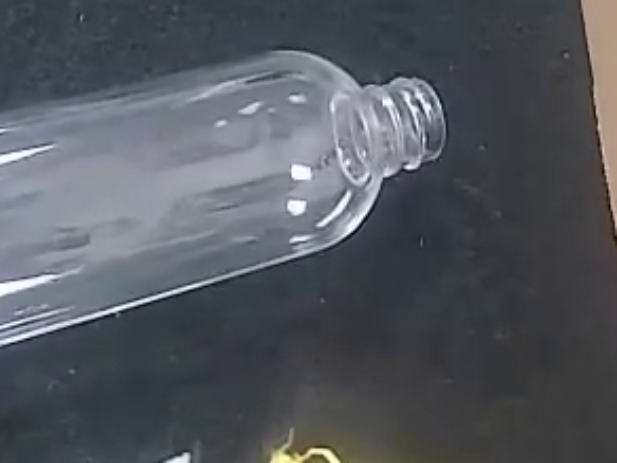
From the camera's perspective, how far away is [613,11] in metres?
0.250

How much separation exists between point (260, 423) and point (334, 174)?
54 mm

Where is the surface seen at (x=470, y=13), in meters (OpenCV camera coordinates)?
(0.044, -0.059, 0.269)

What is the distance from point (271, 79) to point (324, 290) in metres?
0.047

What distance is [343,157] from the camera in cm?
20.2

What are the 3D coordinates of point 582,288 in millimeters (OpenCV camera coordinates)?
(63, 13, 222)

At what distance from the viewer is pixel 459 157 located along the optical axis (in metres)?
0.240

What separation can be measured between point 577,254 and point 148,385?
10.4 cm

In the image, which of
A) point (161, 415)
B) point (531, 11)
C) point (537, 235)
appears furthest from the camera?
point (531, 11)

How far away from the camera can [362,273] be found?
0.716 feet

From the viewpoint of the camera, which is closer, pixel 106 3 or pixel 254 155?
pixel 254 155

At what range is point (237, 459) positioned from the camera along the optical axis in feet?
0.623

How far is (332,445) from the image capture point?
0.635ft

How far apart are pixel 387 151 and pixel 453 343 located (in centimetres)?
4.4

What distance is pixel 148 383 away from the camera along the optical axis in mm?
197

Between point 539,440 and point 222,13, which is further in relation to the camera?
point 222,13

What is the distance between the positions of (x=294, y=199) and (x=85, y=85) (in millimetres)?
73

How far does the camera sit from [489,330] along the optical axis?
0.698 feet

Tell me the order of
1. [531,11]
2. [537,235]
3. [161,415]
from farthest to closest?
[531,11] → [537,235] → [161,415]

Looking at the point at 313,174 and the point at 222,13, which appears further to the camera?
the point at 222,13

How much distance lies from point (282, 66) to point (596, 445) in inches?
4.08

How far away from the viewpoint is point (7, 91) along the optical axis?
23.7 cm

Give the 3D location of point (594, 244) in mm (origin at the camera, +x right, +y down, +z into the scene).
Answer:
(68, 3, 229)
